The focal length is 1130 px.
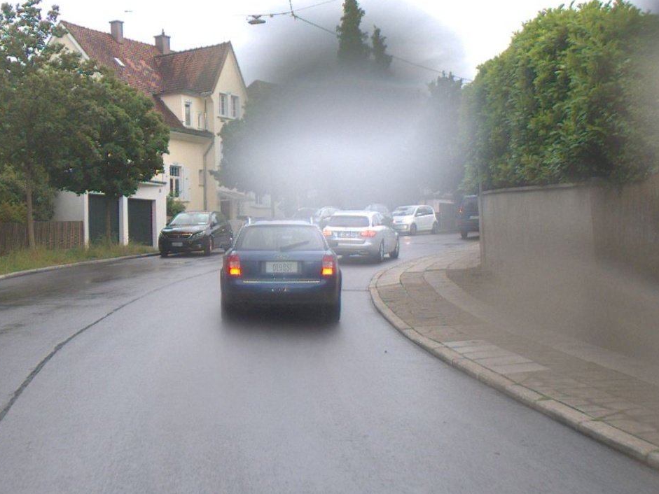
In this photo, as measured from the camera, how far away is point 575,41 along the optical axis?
14.4 metres

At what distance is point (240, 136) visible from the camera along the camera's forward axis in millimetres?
51427

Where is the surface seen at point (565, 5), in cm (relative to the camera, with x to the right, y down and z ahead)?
(341, -334, 1663)

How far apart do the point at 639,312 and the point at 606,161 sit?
2130mm

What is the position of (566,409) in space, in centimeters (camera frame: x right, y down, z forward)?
(182, 119, 899)

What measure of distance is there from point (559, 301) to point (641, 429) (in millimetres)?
8869

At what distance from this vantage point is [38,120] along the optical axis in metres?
31.5

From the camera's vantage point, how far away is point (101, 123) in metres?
31.9

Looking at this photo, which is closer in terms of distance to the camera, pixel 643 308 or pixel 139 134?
pixel 643 308

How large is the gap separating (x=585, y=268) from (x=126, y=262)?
68.1 ft

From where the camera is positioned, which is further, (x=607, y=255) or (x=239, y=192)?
(x=239, y=192)

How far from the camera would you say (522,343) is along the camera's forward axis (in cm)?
1289

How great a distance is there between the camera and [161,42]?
62380 millimetres

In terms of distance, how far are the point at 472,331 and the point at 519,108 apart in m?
4.46

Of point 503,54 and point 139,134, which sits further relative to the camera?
point 139,134

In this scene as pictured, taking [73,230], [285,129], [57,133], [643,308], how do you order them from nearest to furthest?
[643,308]
[57,133]
[73,230]
[285,129]

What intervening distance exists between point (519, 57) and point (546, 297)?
11.7 feet

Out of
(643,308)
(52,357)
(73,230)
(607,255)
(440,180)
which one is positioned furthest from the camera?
(440,180)

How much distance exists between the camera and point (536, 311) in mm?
16322

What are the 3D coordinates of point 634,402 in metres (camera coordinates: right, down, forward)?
(2.33, 1.14, 9.01)

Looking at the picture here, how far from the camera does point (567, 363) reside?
11.2 metres

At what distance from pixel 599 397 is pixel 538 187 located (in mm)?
8538

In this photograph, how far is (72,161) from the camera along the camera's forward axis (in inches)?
1418
